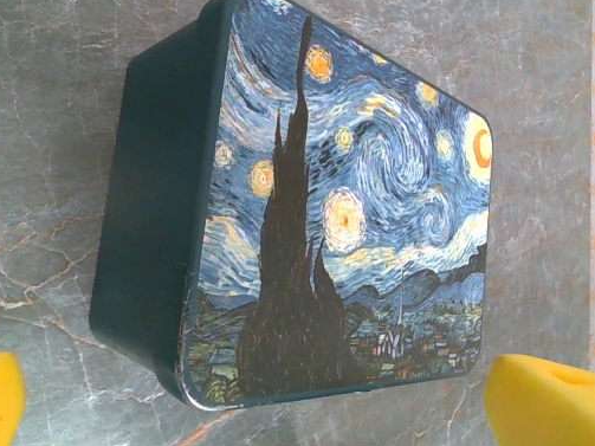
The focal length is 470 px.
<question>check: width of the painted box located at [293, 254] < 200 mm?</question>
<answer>yes</answer>
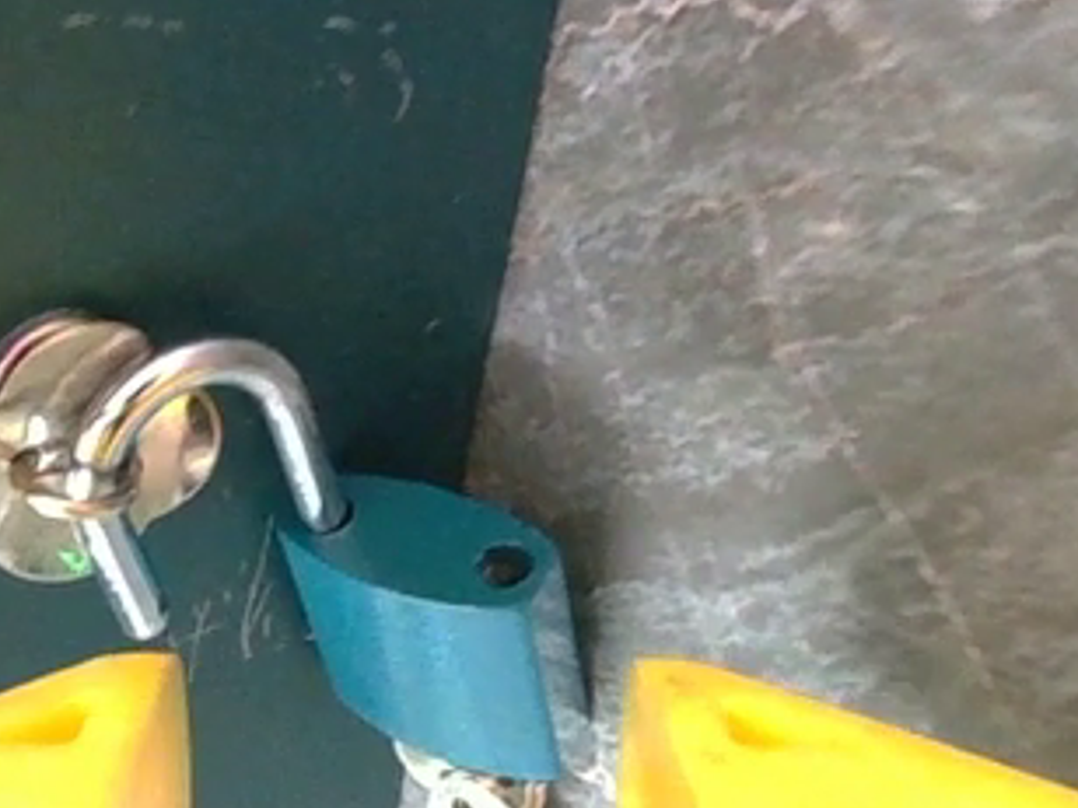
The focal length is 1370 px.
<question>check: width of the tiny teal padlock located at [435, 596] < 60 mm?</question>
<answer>yes</answer>
